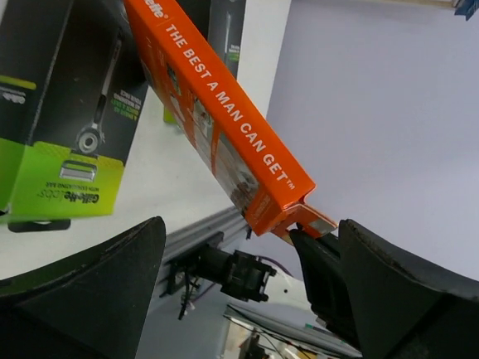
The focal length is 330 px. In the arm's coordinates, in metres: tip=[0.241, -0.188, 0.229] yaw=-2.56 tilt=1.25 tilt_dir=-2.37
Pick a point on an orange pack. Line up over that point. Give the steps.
Orange pack: pixel (258, 172)
Going straight down, the gripper lands at: (1, 154)
Error right in the picture ≈ 0.036 m
Error up in the picture ≈ -0.001 m
Picture right, in the arm's axes = (cos(yaw), sin(yaw)) = (cos(-2.56), sin(-2.56)) = (-0.836, -0.549)
Picture up, in the arm's axes = (-sin(yaw), cos(yaw)) = (0.549, -0.836)
Move = error right * picture right + error up * picture up = 0.036 * (-0.836, -0.549) + (-0.001) * (0.549, -0.836) = (-0.031, -0.019) m
Target = tip + move = (0.241, -0.188) + (-0.031, -0.019) = (0.210, -0.207) m
Distance to move = sqrt((-0.031)^2 + (-0.019)^2) = 0.036 m
Already lined up (within 0.02 m)? 0.036 >= 0.02, so no
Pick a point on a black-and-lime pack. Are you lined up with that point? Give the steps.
Black-and-lime pack: pixel (74, 87)
Going straight down, the gripper lands at: (1, 154)
Error right in the picture ≈ 0.062 m
Error up in the picture ≈ 0.016 m
Picture right, in the arm's axes = (cos(yaw), sin(yaw)) = (cos(-2.56), sin(-2.56)) = (-0.836, -0.549)
Picture up, in the arm's axes = (-sin(yaw), cos(yaw)) = (0.549, -0.836)
Move = error right * picture right + error up * picture up = 0.062 * (-0.836, -0.549) + 0.016 * (0.549, -0.836) = (-0.043, -0.047) m
Target = tip + move = (0.241, -0.188) + (-0.043, -0.047) = (0.198, -0.235) m
Distance to move = sqrt((-0.043)^2 + (-0.047)^2) = 0.064 m
Lined up (within 0.02 m)? 0.064 >= 0.02, so no
